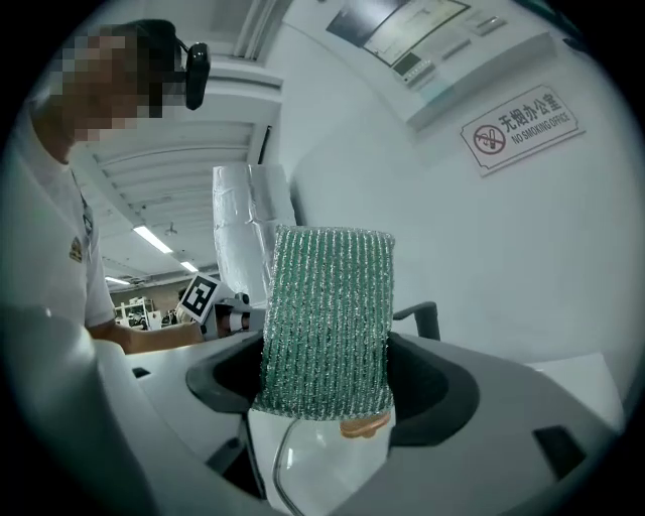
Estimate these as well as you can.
What is the Euclidean distance between point (214, 261) and point (388, 145)? Answer in mm. Write numbers in words. Answer: Five thousand two hundred ninety-seven millimetres.
Is point (214, 261) nearer the camera than point (335, 296), or is it the reverse? Answer: Point (335, 296).
Distance of point (343, 127) from the lens? Answer in mm. Write numbers in words. Answer: Four hundred fifty-four millimetres.
Say which is more distant from the camera: point (250, 141) or point (224, 347). Answer: Point (250, 141).
Find the depth of point (388, 145). Answer in mm. Write numbers in words. Answer: Three hundred forty-two millimetres.
Any idea how far point (224, 347) is from point (250, 141)? Answer in mm. Write numbers in words. Answer: One thousand nine hundred thirty-seven millimetres.
How far do you reckon point (343, 127) is from point (201, 235)? Answer in mm. Write numbers in words. Answer: Three thousand four hundred millimetres.
